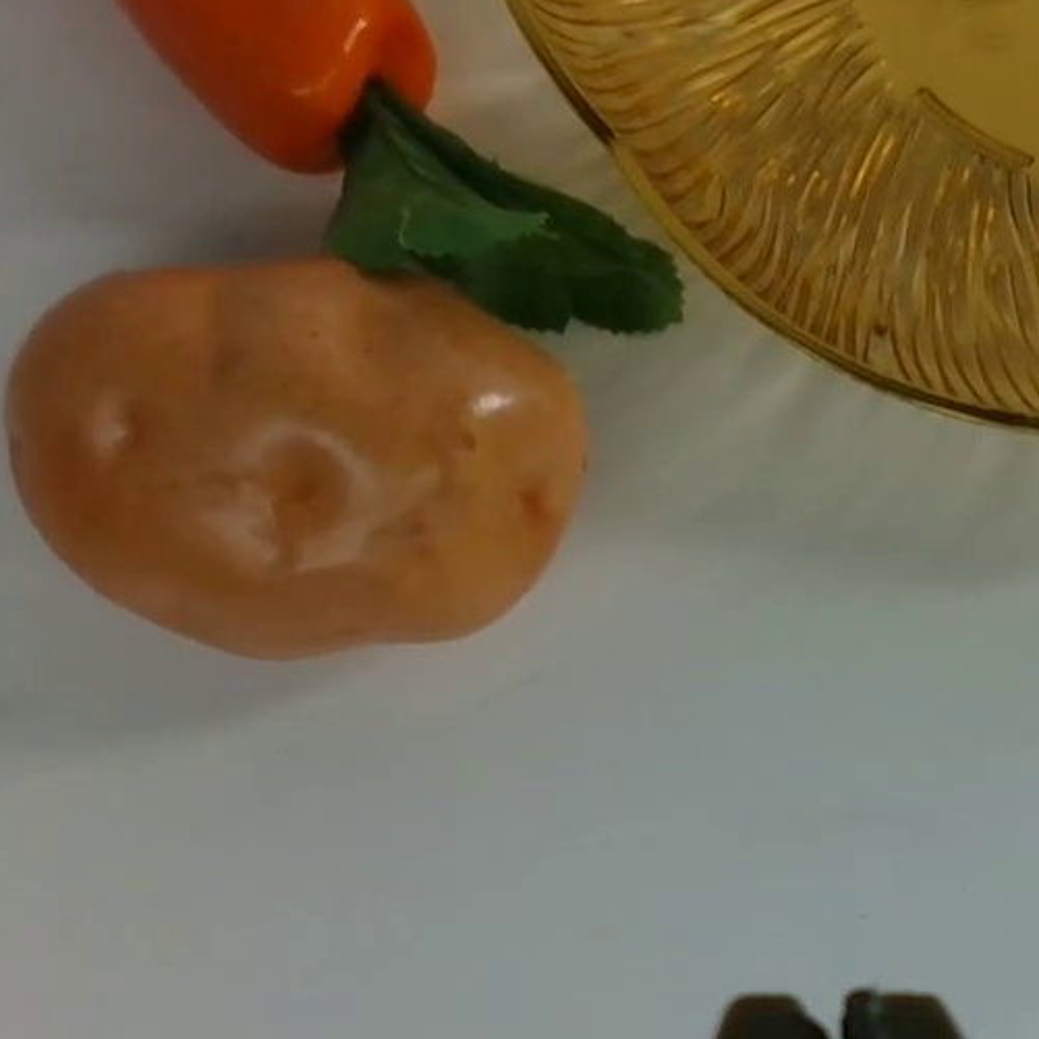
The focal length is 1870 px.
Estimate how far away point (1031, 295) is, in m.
0.36
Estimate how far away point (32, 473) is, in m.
0.30
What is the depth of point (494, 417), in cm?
30.4
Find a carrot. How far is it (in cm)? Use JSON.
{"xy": [266, 7], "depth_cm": 33.4}
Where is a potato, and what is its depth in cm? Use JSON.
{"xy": [295, 438], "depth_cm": 29.1}
